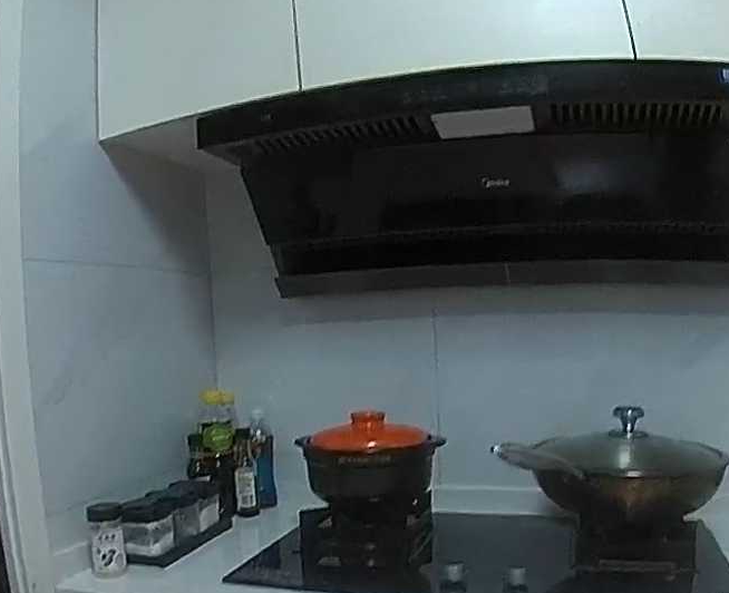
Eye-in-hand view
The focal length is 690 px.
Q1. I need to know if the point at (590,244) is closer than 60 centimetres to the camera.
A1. No.

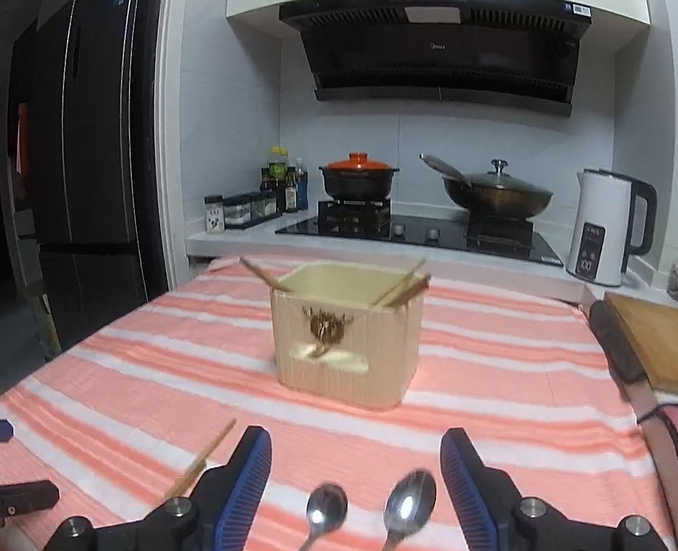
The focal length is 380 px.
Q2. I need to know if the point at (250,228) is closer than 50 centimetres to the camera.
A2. No.

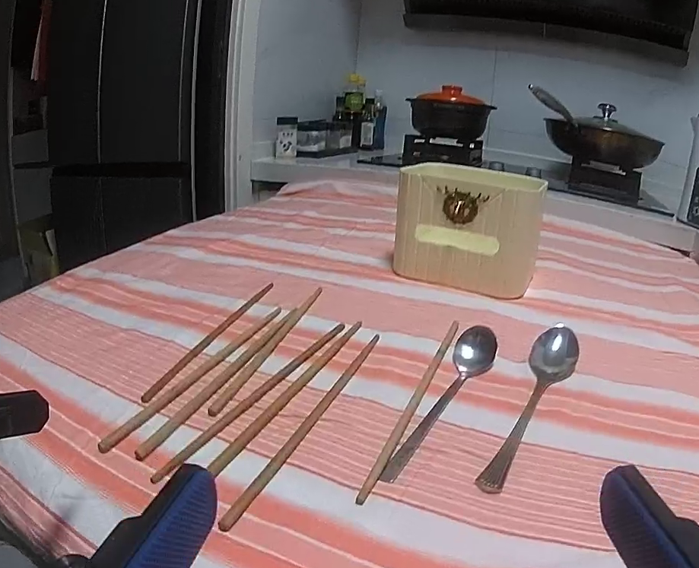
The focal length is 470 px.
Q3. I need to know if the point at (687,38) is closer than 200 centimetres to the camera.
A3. Yes.

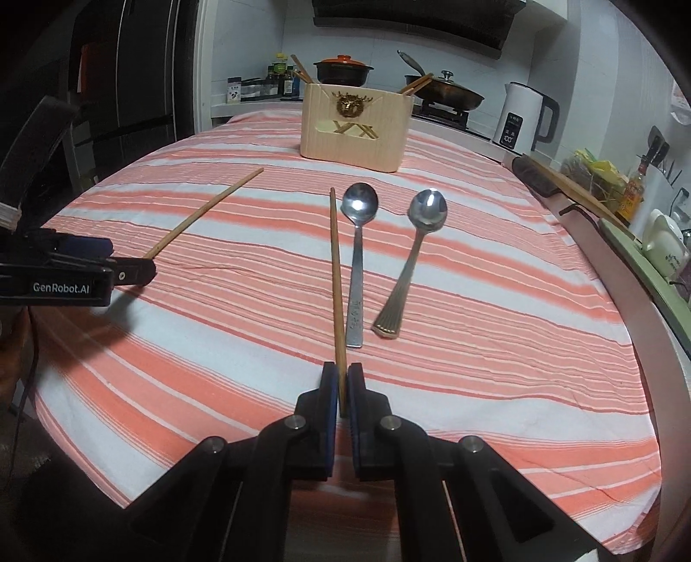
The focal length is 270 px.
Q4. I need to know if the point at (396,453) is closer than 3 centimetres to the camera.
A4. No.

